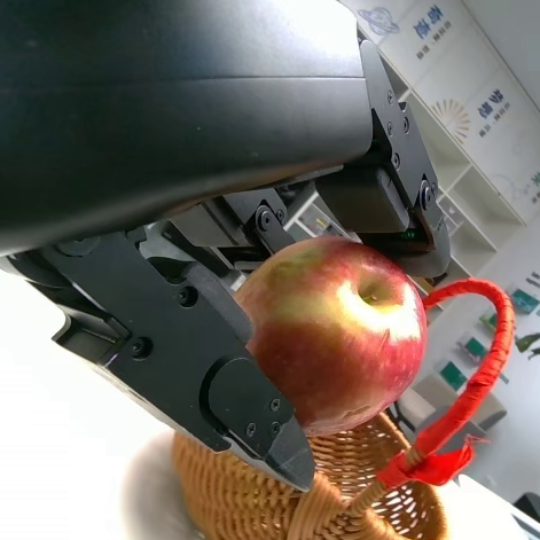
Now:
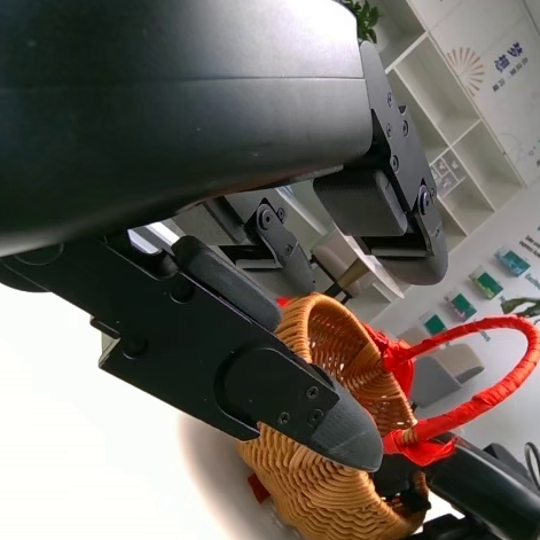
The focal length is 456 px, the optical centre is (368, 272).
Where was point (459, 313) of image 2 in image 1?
[473, 357]
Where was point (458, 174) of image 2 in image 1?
[456, 219]
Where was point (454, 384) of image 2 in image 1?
[478, 432]
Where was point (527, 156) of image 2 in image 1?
[522, 195]
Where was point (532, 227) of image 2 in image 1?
[536, 263]
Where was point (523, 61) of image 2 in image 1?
[505, 106]
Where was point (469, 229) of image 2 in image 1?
[473, 272]
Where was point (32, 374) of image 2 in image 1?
out of view
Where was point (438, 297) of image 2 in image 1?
[451, 343]
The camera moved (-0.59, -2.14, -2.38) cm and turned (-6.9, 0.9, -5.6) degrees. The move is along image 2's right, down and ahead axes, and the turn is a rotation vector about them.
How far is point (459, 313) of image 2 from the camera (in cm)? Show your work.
Match in image 1: (473, 357)
Lens distortion: small
With the camera's turn undone = (473, 357) rotated by (6.9, -0.9, 5.6) degrees = (458, 310)
Shift in y = 310 - 313 = -3 px, too small to triangulate
Depth by eye ~ 369.1 cm
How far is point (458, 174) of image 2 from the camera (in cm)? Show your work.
Match in image 1: (456, 219)
Lens distortion: small
With the camera's turn undone = (456, 219) rotated by (6.9, -0.9, 5.6) degrees = (458, 171)
Shift in y = 171 - 174 = -3 px, too small to triangulate
Depth by eye ~ 408.5 cm
